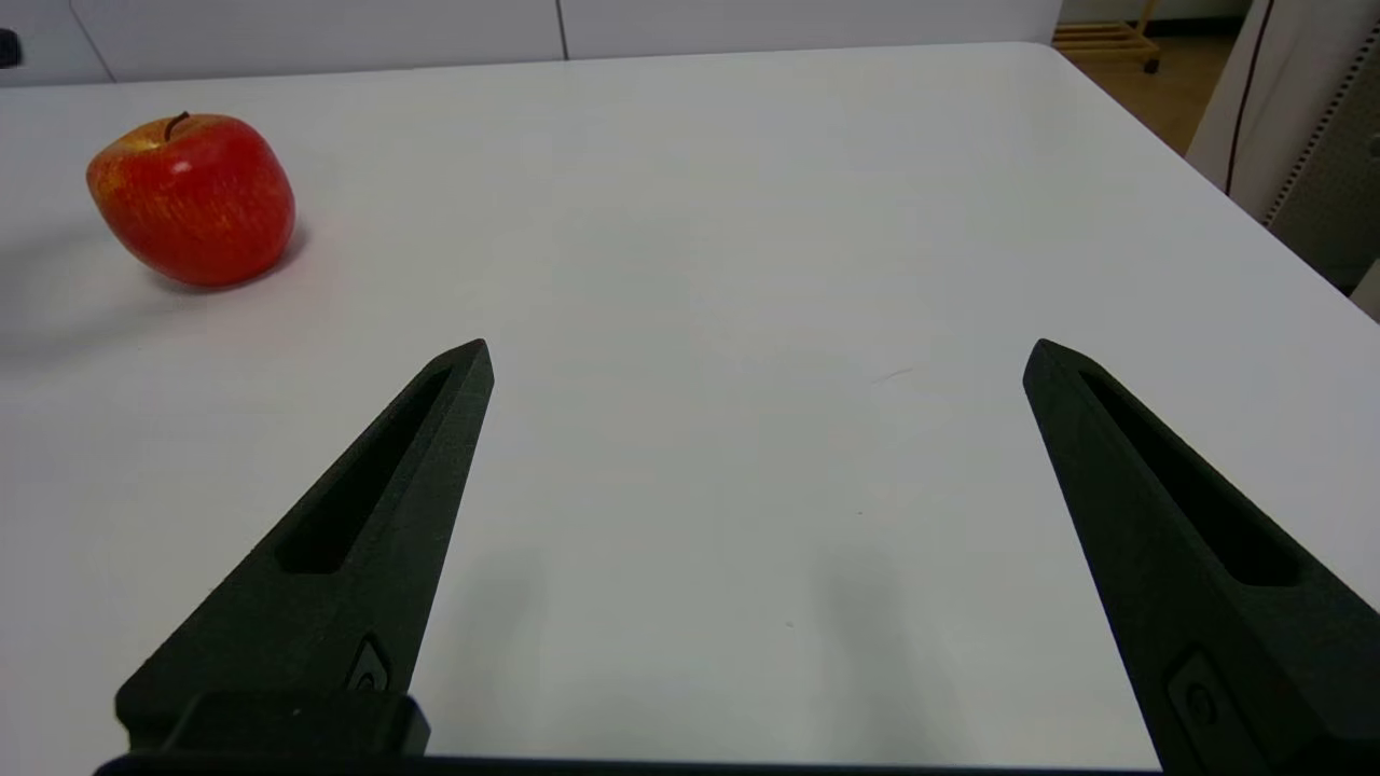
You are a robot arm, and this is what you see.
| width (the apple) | 76 mm |
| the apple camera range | 301 mm |
